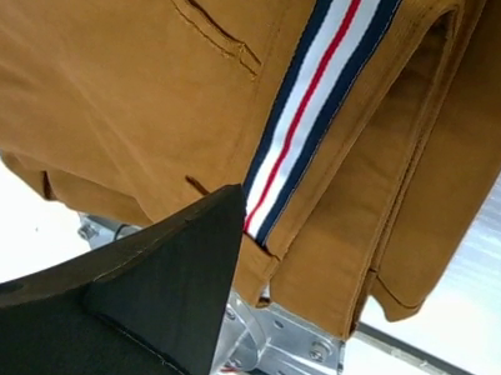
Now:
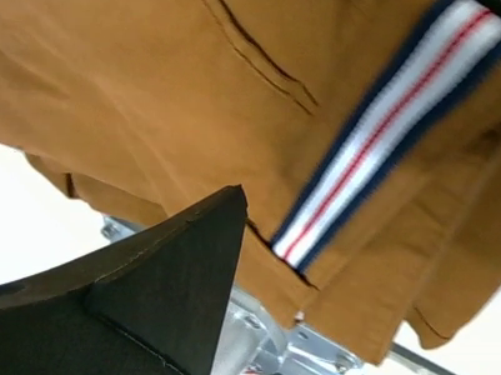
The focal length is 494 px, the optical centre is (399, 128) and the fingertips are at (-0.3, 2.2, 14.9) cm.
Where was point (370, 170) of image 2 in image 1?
[312, 122]
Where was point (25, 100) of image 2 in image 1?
out of view
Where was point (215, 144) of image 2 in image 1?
[173, 118]
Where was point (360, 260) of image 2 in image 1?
[315, 223]
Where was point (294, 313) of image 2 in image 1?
[259, 287]
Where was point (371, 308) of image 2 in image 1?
[331, 275]
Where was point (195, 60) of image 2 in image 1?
[148, 31]
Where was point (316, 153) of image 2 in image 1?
[263, 112]
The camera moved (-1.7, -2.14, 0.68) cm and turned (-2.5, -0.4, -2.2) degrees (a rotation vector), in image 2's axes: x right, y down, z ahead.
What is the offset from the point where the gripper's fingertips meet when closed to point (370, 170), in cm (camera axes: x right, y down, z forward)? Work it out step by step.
Match in image 1: (312, 122)
Lens distortion: small
With the camera's turn undone = (312, 122) rotated by (2.5, 0.4, 2.2) degrees = (316, 97)
Parallax in y = 97 − 170 = -73 px
Pixels from centre = 97 − 128 = -31 px
Depth = (focal length × move down − pixels from centre × move ahead) ÷ parallax = (494 × (-2.14) − (-31) × 0.68) ÷ (-73) = (-1057.16 − (-21.08)) ÷ (-73) = -1036.08 ÷ (-73) = 14.2 cm
Right of the camera = (x − centre x) × depth ÷ focal length = (370 − 399) × 14.2 ÷ 494 = -0.8 cm
Down from the camera = (y − centre y) × depth ÷ focal length = (170 − 128) × 14.2 ÷ 494 = 1.2 cm
From the fingertips = (right, down, depth) − fingertips = (-0.8, 1.2, 14.2) − (-0.3, 2.2, 14.9) = (-0.5, -1.0, -0.7) cm
If I closed now, would that point be between the fingertips? maybe
